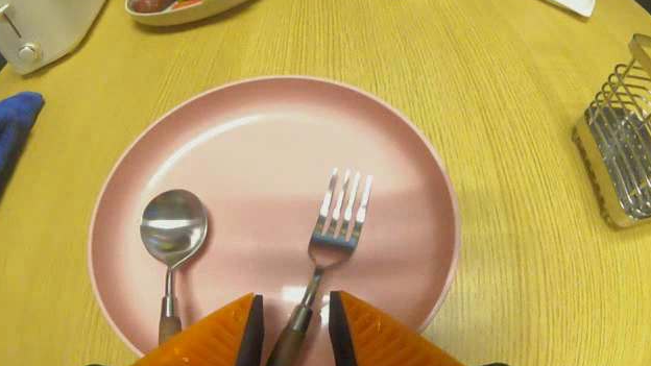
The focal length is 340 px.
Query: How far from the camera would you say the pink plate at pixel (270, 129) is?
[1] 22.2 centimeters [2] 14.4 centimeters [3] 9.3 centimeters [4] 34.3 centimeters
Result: 1
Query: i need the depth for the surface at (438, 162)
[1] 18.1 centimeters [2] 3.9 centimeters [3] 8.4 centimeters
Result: 1
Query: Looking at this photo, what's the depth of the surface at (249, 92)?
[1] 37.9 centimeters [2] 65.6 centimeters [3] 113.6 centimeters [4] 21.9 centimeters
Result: 4
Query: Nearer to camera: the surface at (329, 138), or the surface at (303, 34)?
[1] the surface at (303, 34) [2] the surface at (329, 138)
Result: 2
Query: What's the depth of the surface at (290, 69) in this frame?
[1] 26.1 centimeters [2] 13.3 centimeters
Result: 1
